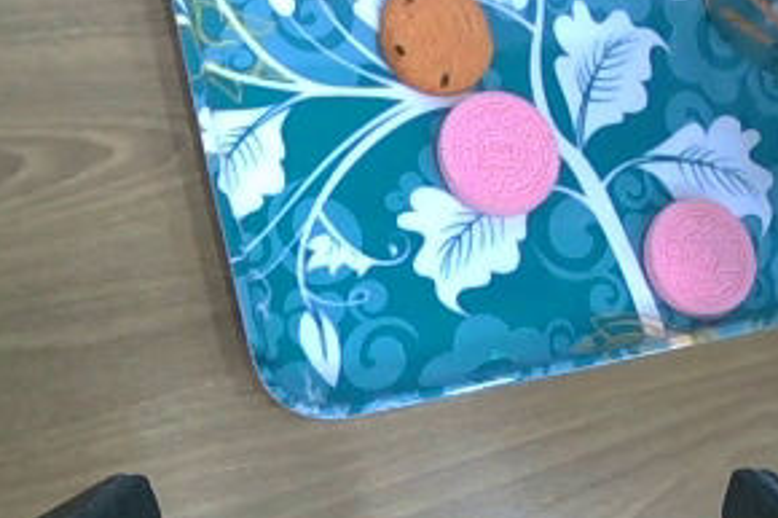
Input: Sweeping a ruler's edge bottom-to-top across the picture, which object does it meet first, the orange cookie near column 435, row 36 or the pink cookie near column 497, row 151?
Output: The pink cookie.
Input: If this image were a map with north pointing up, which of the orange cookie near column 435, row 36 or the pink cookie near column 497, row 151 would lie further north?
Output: The orange cookie.
